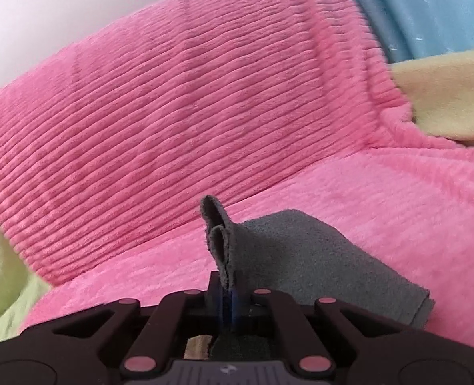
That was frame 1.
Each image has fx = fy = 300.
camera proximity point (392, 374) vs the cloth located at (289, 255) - point (392, 374)
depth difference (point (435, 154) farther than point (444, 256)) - 16.0 cm
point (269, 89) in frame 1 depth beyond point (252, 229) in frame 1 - 33.0 cm
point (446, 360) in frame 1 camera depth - 4.9 cm
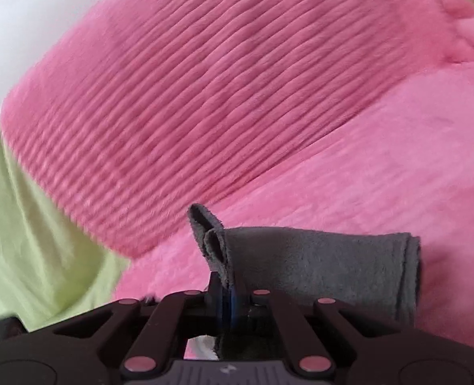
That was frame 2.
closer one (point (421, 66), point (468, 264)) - point (468, 264)
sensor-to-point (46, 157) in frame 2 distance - 45.2 cm
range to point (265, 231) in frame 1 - 17.3 cm
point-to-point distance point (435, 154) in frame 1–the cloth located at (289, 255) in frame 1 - 35.1 cm
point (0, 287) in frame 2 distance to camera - 62.1 cm
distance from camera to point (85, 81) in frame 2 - 41.8 cm
